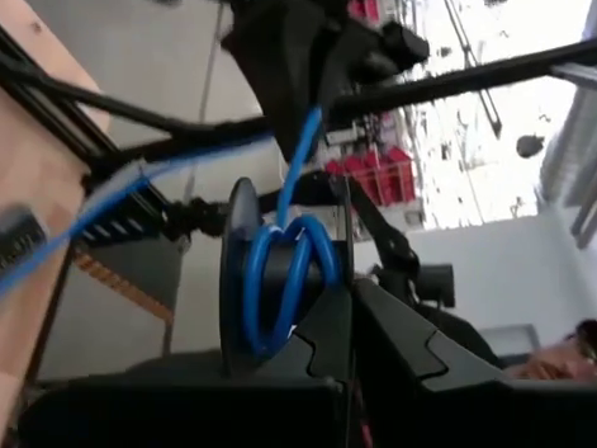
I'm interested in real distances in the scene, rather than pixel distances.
[INFO] Euclidean distance the spot at (29,208) to the spot at (515,241): 3.72 m
[INFO] the spot at (333,297) vs the spot at (515,241) nearer: the spot at (333,297)
[INFO] the spot at (141,84) observed depth: 2.62 m
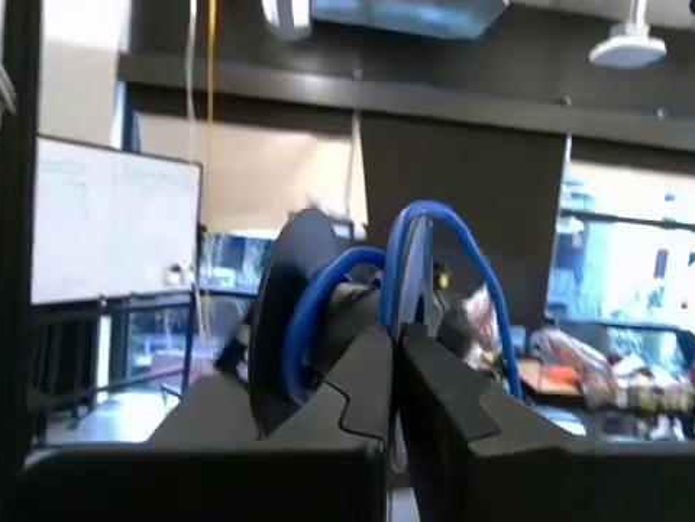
[INFO] Euclidean distance the spot at (403,145) to the spot at (178,377): 2.35 m
[INFO] the spot at (128,292) vs the spot at (445,171) nearer: the spot at (128,292)
[INFO] the spot at (45,142) observed depth: 2.44 m
